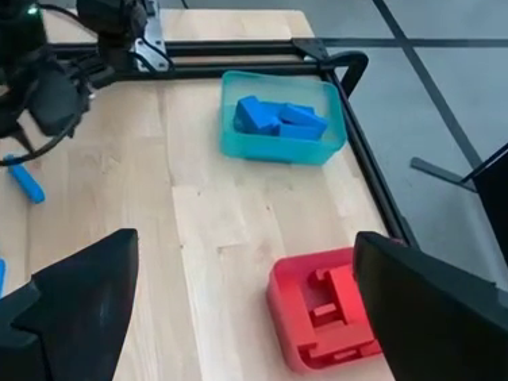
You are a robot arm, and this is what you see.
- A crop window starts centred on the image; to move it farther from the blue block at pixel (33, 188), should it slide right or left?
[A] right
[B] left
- [A] right
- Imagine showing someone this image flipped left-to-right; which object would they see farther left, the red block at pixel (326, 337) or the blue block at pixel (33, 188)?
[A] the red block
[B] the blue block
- [A] the red block
